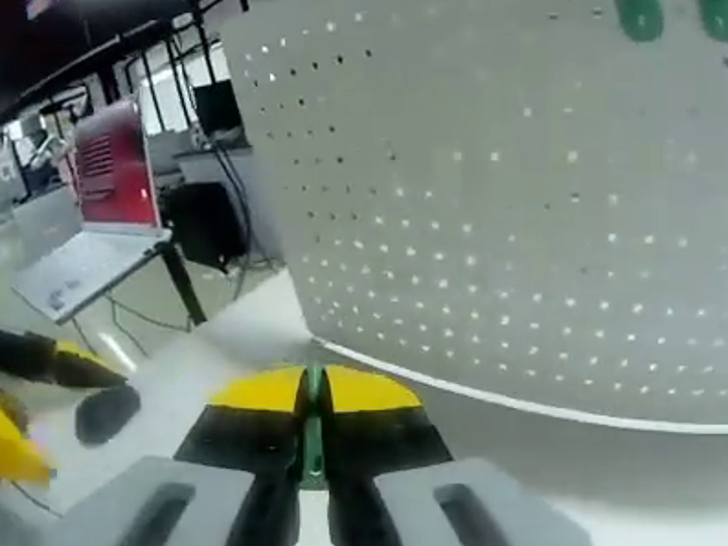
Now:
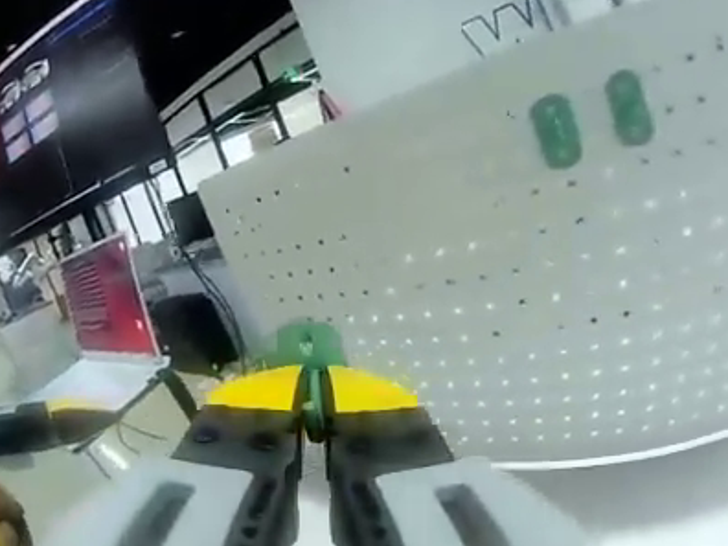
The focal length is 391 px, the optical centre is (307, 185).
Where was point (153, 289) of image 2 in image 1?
[171, 176]
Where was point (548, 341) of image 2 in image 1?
[594, 254]
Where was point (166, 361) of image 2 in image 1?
[167, 234]
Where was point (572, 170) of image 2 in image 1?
[650, 45]
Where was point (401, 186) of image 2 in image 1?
[453, 32]
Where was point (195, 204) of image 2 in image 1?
[224, 93]
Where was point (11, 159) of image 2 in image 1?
[31, 15]
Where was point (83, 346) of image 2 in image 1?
[87, 218]
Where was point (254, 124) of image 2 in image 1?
hidden
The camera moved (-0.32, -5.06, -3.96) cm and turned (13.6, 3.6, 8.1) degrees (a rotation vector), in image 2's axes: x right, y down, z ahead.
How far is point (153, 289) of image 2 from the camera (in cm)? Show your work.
Same point in image 1: (171, 176)
Lens distortion: too large to triangulate
Depth by eye: about 337.1 cm
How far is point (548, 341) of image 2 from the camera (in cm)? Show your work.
Same point in image 1: (594, 254)
Lens distortion: too large to triangulate
Depth by eye: about 22.9 cm
